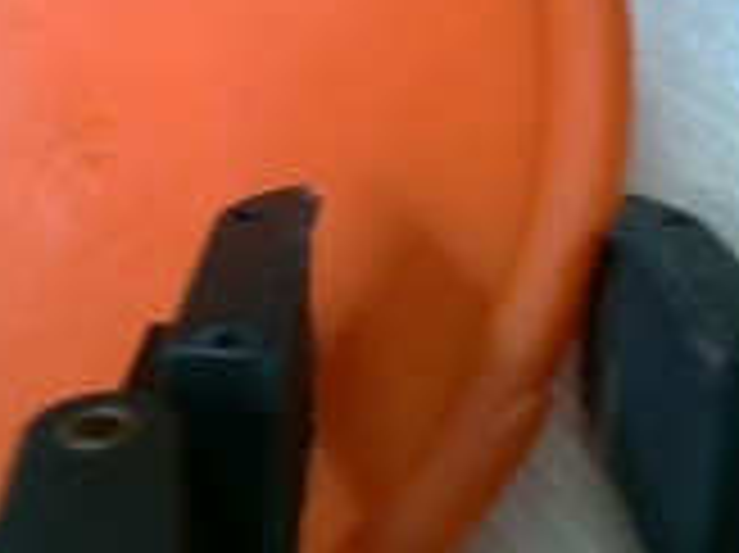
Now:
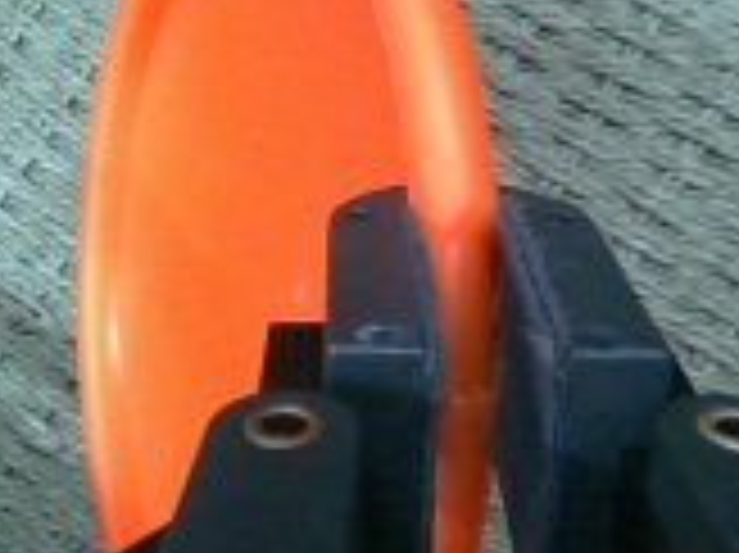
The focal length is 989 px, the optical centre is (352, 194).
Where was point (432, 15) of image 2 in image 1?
moved
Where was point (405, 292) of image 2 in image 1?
on the gripper
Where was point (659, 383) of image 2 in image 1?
on the gripper
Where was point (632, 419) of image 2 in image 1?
on the gripper
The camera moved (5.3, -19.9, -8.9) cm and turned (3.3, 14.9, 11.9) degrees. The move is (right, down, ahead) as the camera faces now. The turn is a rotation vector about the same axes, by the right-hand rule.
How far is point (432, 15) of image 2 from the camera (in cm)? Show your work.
Same point in image 1: it moved, so can't triangulate
Depth ≈ 10.5 cm
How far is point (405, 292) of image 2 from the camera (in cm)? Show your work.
Same point in image 1: it moves with the camera, so can't triangulate
Depth ≈ 8.3 cm
